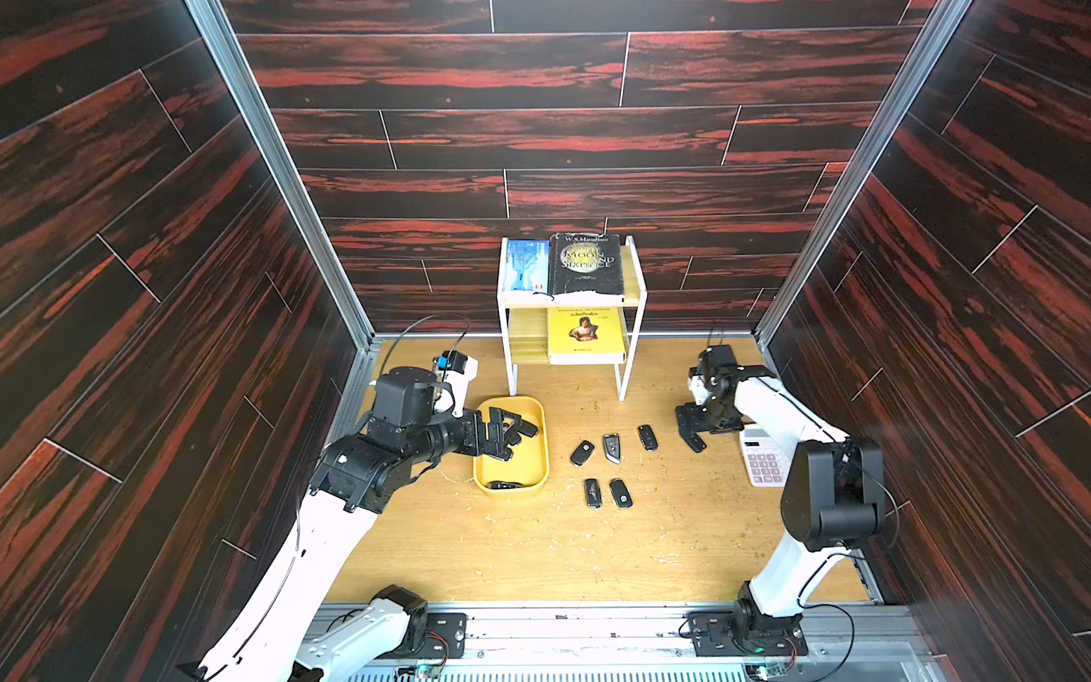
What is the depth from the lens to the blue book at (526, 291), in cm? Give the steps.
True span ~ 8.3 cm
Opposite edges: (506, 290), (546, 292)
Span in pixels = sqrt((546 - 506)**2 + (292 - 290)**2) = 40 px
Focal length ~ 420 px
Distance from the camera = focal length * true span / span in pixels = 420 * 8.3 / 40 = 87.2 cm
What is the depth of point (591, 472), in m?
0.967
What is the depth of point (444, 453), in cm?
56.2
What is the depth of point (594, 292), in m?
0.809
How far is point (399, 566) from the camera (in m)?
0.841
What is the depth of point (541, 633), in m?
0.767
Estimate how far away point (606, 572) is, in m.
0.828
